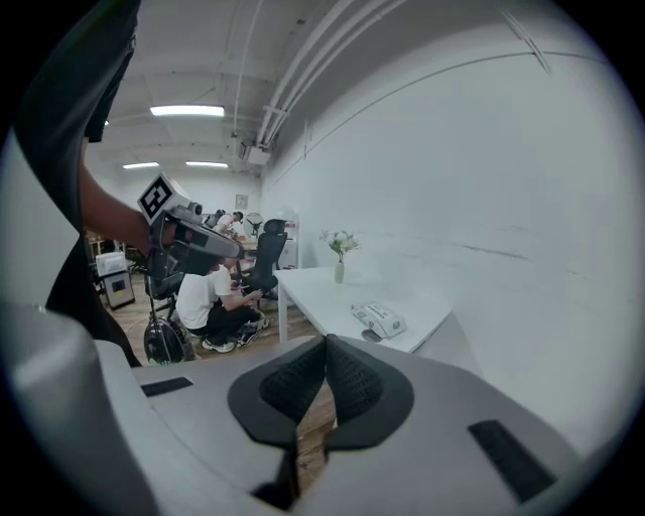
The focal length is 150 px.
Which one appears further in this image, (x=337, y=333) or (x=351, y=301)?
(x=351, y=301)

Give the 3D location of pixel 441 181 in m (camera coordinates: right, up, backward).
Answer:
(0.654, 0.428, -0.665)

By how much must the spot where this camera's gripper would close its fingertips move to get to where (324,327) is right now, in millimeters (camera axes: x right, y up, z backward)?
(9, -187, -407)

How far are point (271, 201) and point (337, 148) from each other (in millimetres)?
2930

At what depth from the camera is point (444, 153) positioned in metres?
0.617

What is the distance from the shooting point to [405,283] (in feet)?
2.951

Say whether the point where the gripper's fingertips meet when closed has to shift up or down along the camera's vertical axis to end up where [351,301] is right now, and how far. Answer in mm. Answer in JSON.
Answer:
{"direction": "down", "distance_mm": 155}

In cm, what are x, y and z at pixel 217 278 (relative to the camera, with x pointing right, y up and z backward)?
(-84.9, -15.5, -107.2)

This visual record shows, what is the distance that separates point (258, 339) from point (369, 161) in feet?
6.724

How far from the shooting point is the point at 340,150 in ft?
4.638

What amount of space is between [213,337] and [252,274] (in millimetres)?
909

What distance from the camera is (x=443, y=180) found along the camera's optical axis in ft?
2.142

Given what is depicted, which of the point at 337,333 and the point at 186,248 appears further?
the point at 337,333

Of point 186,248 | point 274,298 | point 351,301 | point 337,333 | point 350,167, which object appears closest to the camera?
point 186,248

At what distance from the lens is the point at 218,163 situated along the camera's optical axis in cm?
405.6

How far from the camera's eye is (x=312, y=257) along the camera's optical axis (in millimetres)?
2003

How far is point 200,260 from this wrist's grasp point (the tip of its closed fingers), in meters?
0.239

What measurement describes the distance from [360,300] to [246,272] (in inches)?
71.14

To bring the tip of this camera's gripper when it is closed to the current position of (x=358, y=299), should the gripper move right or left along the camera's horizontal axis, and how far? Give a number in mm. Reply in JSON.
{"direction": "right", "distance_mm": 183}

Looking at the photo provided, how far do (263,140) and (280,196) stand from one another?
1429 mm

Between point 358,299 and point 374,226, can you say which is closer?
point 358,299

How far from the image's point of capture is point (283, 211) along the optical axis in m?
2.314

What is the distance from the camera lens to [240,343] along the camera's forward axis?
4.432ft

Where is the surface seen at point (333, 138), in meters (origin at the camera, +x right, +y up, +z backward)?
(0.112, 1.410, -1.508)

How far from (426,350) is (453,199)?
0.887 metres

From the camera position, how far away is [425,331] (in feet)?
1.613

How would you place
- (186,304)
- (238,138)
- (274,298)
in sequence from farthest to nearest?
(238,138) → (274,298) → (186,304)
